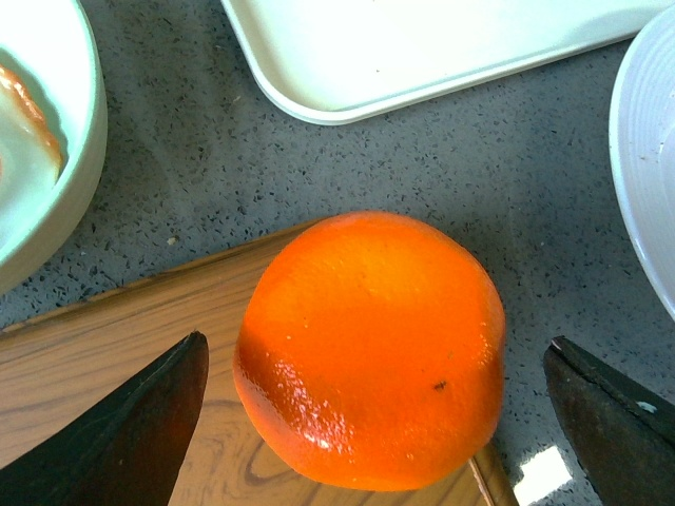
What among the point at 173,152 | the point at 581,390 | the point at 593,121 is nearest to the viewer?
the point at 581,390

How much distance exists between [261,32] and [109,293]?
132mm

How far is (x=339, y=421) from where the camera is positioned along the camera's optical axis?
8.7 cm

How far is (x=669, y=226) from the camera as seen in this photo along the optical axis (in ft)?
0.558

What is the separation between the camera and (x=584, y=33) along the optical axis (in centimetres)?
22.5

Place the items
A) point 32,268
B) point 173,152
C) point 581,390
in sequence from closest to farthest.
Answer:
point 581,390 < point 32,268 < point 173,152

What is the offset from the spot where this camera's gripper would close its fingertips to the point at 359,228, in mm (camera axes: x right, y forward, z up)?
(-4, 1, 29)

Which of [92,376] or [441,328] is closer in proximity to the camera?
[441,328]

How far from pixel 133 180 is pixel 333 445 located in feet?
0.429

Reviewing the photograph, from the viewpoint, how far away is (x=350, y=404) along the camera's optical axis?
0.088 metres

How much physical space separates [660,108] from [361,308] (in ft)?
0.609

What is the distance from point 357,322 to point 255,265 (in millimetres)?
75

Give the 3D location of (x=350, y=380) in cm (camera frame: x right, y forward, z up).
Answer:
(0.3, 8.9, -2.5)

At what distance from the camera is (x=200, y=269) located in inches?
6.06

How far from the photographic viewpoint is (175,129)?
173mm

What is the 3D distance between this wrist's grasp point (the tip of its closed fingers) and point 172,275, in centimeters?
8.7

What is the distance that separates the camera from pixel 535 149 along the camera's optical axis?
204mm

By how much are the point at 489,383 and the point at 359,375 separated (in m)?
0.030

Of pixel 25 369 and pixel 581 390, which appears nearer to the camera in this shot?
pixel 581 390

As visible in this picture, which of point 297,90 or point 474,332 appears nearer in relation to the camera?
point 474,332

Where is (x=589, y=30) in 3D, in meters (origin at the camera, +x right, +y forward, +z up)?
(0.137, 0.227, 0.125)

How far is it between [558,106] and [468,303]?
0.552 feet

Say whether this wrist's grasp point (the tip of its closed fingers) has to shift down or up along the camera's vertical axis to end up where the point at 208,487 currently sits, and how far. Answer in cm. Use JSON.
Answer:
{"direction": "down", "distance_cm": 5.4}

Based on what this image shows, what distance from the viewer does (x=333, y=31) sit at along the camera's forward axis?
0.200m

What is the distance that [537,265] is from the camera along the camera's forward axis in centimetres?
18.8

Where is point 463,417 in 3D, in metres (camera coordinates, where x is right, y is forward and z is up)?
(0.027, 0.089, -0.034)

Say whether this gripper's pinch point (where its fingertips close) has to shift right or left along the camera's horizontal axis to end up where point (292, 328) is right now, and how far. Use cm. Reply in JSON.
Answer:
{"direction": "left", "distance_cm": 1.9}
